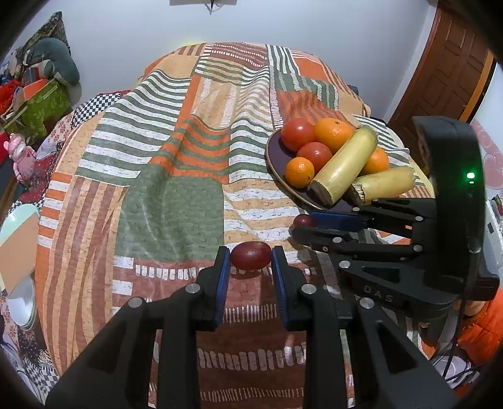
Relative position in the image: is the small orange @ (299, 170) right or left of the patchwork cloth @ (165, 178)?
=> right
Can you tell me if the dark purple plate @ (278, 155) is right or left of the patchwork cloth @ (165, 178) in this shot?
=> right
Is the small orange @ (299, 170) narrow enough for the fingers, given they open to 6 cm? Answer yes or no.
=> yes
